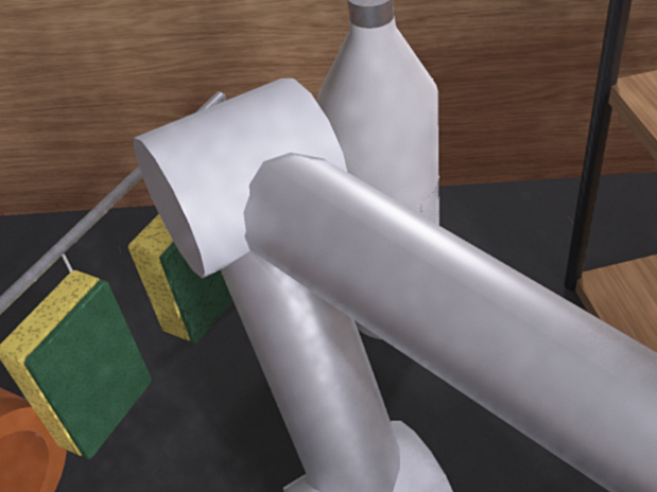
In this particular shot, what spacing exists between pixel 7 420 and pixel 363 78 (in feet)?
1.05

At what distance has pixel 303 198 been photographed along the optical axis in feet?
1.21

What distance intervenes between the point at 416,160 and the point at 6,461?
36.4cm

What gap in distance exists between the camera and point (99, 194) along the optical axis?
1.18m

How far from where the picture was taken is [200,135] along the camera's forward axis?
381mm

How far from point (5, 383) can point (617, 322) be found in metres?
0.54

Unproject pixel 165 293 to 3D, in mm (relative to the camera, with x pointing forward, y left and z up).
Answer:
(597, 121, -35)

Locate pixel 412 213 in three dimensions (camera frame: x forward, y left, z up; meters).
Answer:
(0.364, -0.039, 0.015)

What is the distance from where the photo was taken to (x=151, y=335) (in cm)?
74.3

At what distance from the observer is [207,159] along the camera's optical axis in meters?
0.38

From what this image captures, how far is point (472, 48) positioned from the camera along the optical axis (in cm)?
99.4

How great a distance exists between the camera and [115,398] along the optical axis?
56.6 cm

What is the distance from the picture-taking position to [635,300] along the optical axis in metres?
0.69

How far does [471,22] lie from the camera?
96.9cm

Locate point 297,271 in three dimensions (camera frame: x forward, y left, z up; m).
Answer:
(0.373, 0.014, -0.012)

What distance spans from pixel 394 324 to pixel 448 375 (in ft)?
0.10
